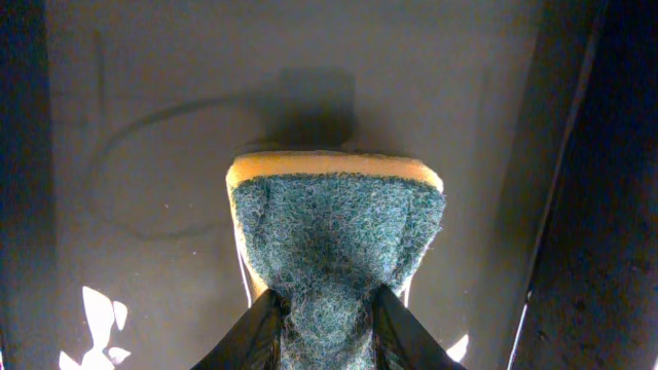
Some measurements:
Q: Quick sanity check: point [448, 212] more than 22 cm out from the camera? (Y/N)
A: N
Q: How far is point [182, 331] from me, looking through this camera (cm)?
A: Roughly 11.1 cm
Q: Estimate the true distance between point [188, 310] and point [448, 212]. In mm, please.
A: Roughly 91 mm
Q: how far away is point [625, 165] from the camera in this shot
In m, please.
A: Roughly 0.090 m
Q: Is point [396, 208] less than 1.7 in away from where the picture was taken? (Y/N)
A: N
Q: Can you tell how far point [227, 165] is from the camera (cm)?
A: Roughly 10.0 cm
